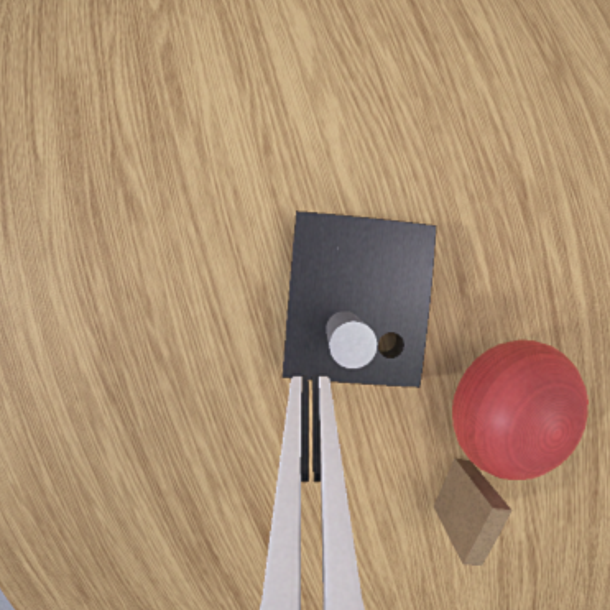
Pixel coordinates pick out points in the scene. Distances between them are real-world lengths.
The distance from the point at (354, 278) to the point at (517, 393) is 8.6cm.
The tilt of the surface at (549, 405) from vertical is 67 degrees.
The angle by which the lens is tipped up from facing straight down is 4 degrees.
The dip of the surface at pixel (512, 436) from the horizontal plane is 35 degrees.
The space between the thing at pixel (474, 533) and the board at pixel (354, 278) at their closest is 5.5cm.
